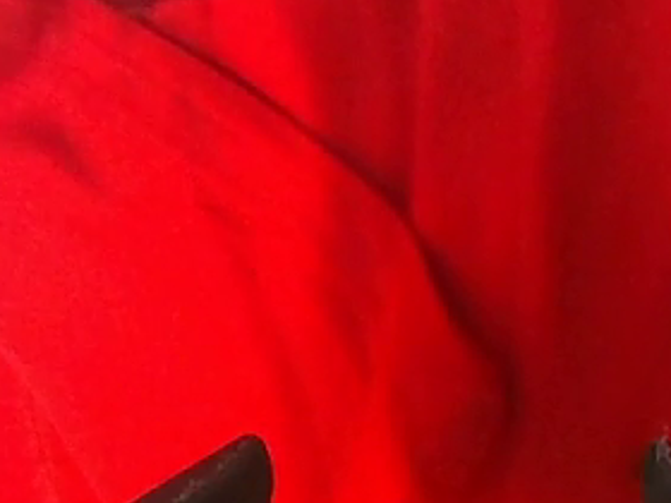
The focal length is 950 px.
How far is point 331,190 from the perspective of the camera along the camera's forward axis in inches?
7.21

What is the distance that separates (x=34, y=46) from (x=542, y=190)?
0.099 metres

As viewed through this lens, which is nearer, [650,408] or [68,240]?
[650,408]

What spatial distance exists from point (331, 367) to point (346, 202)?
0.032 metres

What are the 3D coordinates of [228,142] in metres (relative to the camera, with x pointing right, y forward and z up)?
(-0.020, 0.190, 0.021)

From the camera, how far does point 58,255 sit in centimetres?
19.6

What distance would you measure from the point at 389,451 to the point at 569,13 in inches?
3.28

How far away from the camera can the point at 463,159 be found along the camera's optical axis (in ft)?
0.533

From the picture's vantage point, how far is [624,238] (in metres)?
0.153

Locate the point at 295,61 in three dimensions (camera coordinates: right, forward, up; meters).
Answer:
(-0.007, 0.186, 0.036)

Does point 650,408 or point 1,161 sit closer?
point 650,408

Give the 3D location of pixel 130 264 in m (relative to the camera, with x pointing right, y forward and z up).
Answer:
(-0.040, 0.194, -0.003)

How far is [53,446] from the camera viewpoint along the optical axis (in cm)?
21.6

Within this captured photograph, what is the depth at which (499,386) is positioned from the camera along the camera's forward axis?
161 mm

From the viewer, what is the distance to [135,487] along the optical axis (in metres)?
0.198

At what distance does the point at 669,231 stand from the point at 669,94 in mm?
22

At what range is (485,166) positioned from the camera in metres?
0.160

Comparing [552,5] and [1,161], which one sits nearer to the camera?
[552,5]

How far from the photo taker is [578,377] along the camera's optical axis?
15.7 centimetres

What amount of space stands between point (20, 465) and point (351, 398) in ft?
0.286

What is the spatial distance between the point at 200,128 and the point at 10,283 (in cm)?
4.9
